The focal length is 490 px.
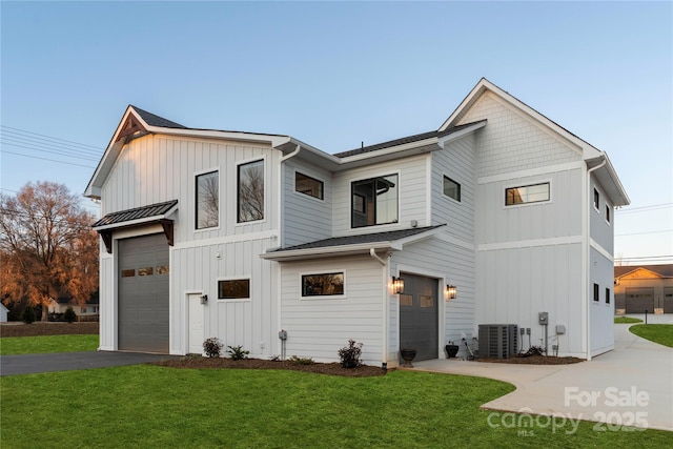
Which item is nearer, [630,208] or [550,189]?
[550,189]

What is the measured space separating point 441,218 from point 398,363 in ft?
14.3

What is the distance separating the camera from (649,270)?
47938 mm

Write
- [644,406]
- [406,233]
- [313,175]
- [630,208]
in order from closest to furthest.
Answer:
[644,406] → [406,233] → [313,175] → [630,208]

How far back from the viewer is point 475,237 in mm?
15641

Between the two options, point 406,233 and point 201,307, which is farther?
point 201,307

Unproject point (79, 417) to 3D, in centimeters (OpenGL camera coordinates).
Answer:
(-350, -264, -669)

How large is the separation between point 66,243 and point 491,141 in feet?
110

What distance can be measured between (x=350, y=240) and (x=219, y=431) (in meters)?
7.33

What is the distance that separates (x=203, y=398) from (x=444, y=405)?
12.5 feet

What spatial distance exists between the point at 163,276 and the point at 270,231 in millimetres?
5065

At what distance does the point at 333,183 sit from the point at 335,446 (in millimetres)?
10413

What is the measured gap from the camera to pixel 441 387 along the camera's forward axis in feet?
28.3

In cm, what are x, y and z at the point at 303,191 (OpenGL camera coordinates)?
(-95, 94, -1409)

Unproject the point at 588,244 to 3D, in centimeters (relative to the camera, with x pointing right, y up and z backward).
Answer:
(709, -56, -1380)

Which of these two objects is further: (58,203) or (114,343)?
(58,203)

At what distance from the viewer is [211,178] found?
15.1 meters

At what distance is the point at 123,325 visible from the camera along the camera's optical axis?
56.3ft

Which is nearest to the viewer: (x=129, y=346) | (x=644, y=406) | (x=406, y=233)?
(x=644, y=406)

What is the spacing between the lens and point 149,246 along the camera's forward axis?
54.7 ft

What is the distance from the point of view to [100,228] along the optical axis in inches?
668

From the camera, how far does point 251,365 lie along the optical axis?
1185cm

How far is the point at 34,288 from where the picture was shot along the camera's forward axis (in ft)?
116
